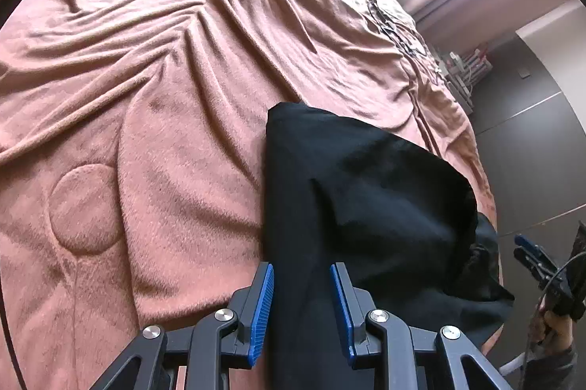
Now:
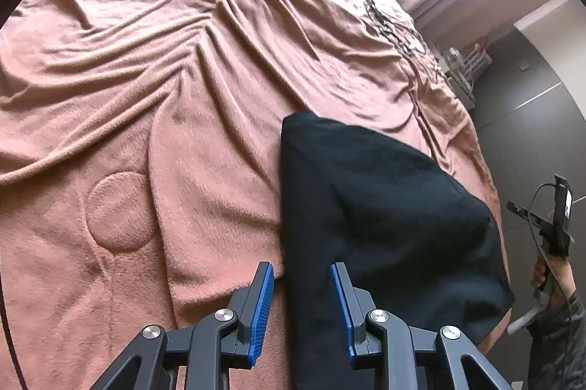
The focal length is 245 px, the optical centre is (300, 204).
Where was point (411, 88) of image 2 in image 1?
[411, 88]
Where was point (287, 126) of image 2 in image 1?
[273, 116]
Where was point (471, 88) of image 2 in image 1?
[470, 93]
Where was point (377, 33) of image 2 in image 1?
[379, 30]
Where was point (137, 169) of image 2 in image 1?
[106, 161]
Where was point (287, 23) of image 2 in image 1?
[285, 14]
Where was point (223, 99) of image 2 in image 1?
[208, 86]
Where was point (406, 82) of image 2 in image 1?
[406, 82]
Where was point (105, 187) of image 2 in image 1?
[71, 181]
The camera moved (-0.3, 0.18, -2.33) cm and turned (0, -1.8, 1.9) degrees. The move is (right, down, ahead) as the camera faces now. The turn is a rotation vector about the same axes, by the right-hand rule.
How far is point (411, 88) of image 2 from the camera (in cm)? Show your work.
Match in image 1: (411, 88)
Lens distortion: too large to triangulate
Depth by eye ≈ 41.8 cm
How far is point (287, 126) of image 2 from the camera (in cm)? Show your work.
Match in image 1: (273, 116)
Lens distortion: small
With the camera's turn undone = (273, 116) rotated by (0, 1.8, -1.9) degrees = (278, 117)
Shift in x = 278 - 287 = -9 px, too small to triangulate
Depth by eye ≈ 20.2 cm
